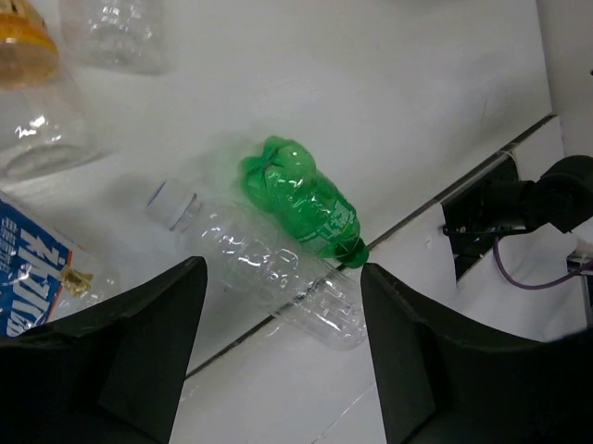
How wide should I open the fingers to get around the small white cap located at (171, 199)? Probably around 2.4 cm.
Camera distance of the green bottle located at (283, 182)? Its depth is about 27.8 cm.
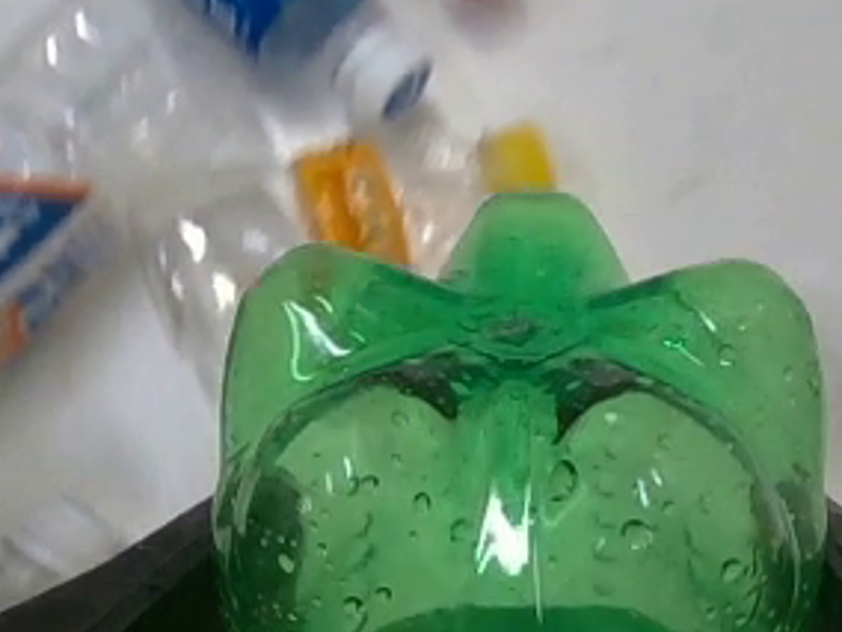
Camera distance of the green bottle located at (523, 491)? Its depth is about 9.4 cm.
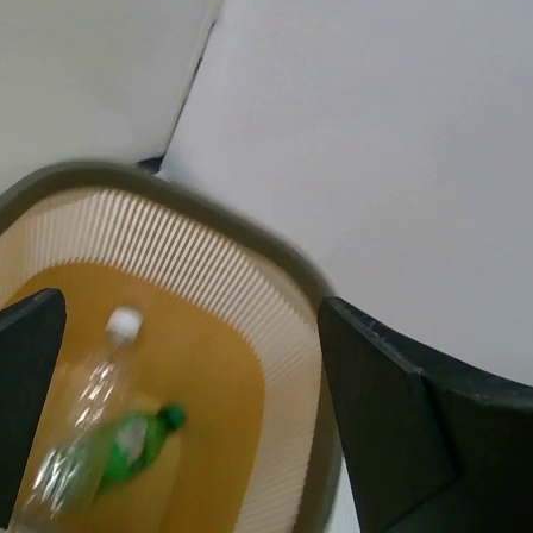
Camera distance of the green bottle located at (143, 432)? Its depth is about 47.2 cm.
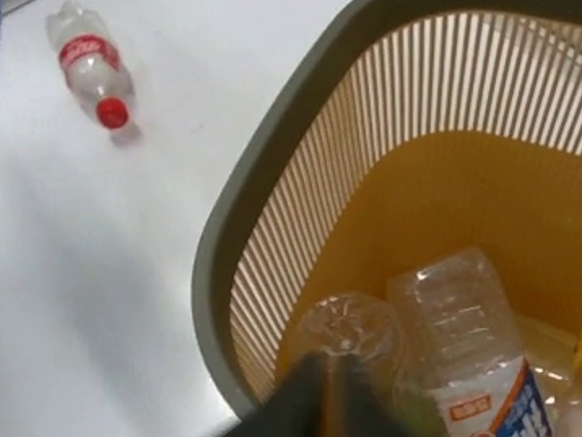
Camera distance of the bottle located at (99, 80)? Its depth is about 63.3 cm.
